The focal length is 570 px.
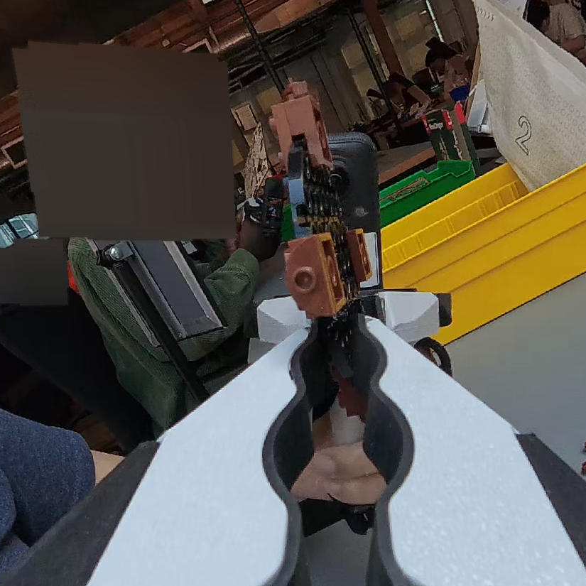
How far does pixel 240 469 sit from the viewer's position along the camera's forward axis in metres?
0.09

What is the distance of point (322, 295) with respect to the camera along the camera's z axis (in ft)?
0.41

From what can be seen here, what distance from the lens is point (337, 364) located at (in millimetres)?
143

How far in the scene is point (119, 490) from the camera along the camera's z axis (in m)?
0.08

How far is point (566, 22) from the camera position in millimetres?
3918
